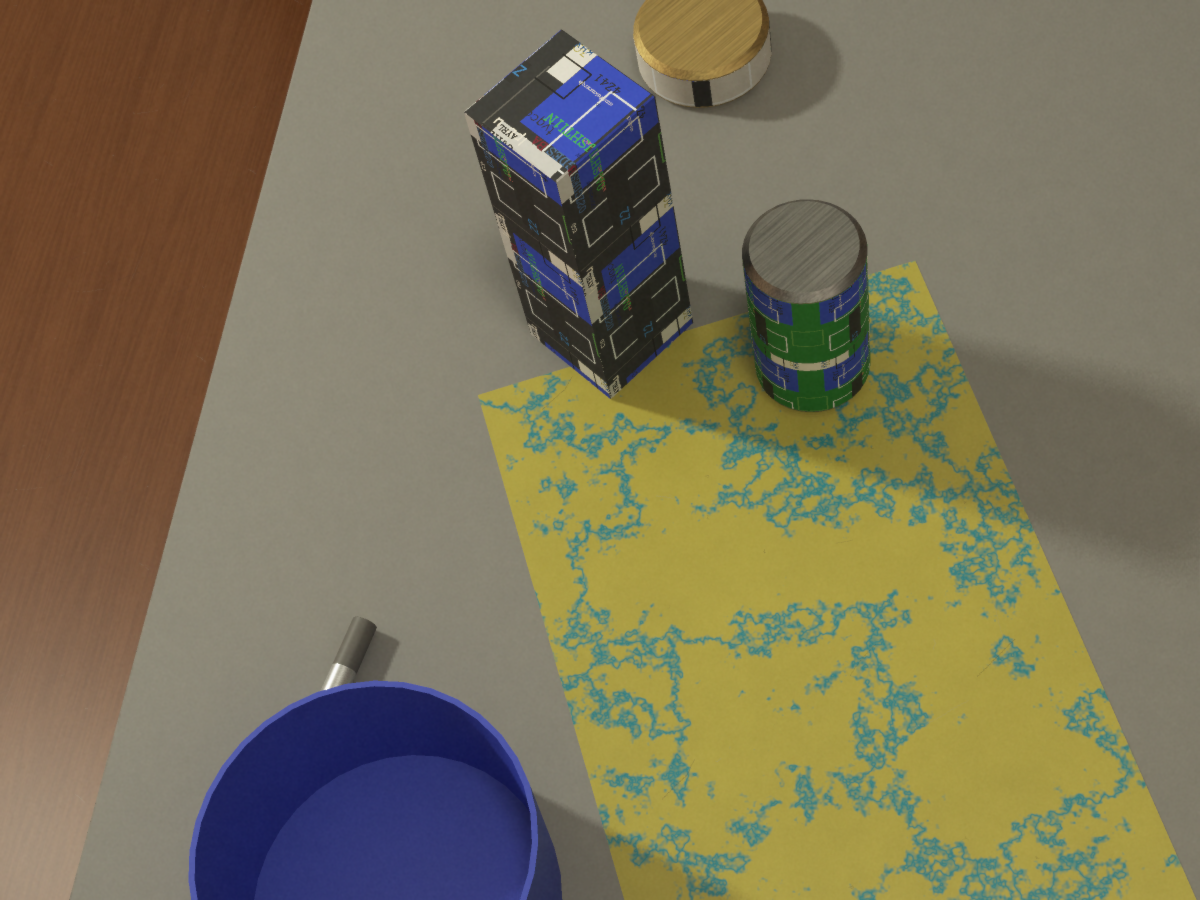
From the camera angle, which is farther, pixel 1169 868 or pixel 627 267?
pixel 627 267

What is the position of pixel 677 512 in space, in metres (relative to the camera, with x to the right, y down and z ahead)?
(0.043, 0.035, 1.134)

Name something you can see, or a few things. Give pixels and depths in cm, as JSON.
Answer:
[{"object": "box", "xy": [584, 210], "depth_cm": 102.6}, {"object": "battery", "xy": [350, 653], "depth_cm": 110.3}]

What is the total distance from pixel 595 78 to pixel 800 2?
32.7 cm

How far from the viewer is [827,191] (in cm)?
122.6

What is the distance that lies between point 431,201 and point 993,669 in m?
0.457

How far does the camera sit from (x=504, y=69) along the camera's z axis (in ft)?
4.282

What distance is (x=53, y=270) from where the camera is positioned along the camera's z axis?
7.880ft

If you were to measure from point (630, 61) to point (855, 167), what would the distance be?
0.168m

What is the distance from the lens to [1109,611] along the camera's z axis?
1.073m

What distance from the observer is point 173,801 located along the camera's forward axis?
1.090 m

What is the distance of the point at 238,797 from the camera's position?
1013 millimetres

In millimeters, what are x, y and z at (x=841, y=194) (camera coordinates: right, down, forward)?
(146, -155, 1224)

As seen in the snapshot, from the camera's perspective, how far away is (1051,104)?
1.236m

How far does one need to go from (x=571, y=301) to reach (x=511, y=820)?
280 millimetres

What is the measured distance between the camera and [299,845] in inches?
41.90

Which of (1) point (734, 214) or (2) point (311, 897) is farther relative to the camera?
(1) point (734, 214)

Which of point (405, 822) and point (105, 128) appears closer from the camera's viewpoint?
point (405, 822)
